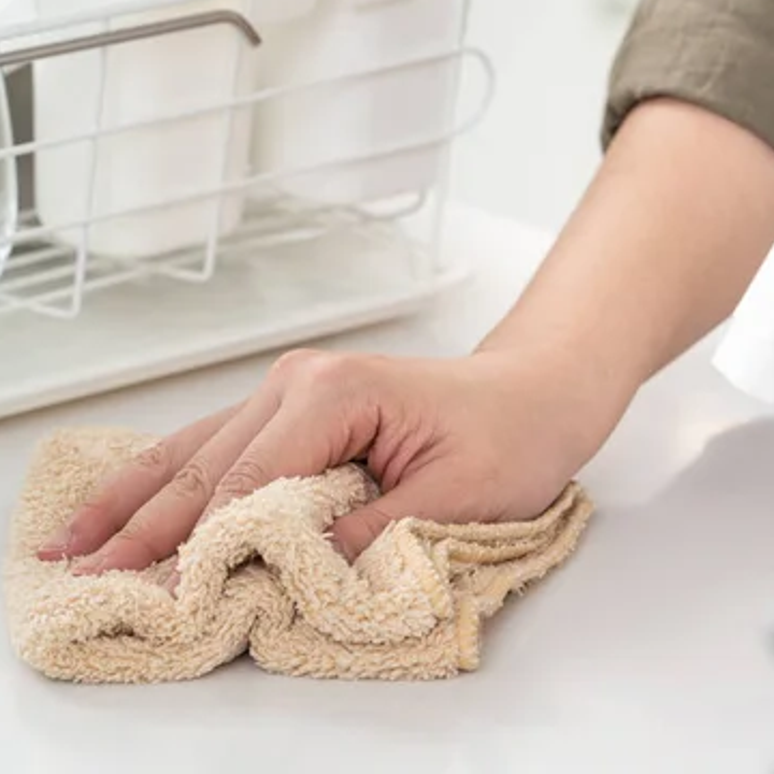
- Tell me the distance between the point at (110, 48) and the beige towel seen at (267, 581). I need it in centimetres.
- 23.6 cm
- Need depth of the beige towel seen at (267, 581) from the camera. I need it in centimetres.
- 96.8 cm
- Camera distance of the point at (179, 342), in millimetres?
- 1160 mm
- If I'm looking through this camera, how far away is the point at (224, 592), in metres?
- 0.968 m
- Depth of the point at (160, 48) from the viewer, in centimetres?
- 110.5 cm
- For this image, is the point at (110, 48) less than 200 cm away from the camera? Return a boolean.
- true
